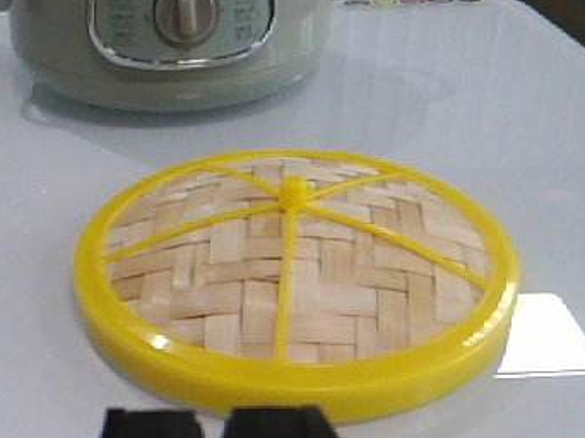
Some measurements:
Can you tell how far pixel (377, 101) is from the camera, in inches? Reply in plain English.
Pixel (377, 101) sits 25.5 inches from the camera.

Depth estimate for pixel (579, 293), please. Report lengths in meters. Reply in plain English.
Pixel (579, 293) has a depth from the camera of 0.438 meters.

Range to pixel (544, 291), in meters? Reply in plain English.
The depth of pixel (544, 291) is 0.437 meters.

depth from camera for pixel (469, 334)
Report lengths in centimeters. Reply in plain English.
Relative to the camera, pixel (469, 334) sits at a depth of 36.8 centimeters.

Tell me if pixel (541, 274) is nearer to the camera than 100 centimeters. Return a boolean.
True

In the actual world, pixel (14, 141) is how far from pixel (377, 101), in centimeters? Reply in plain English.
Measured in 3D, the distance from pixel (14, 141) to pixel (377, 101) is 26.9 centimeters.

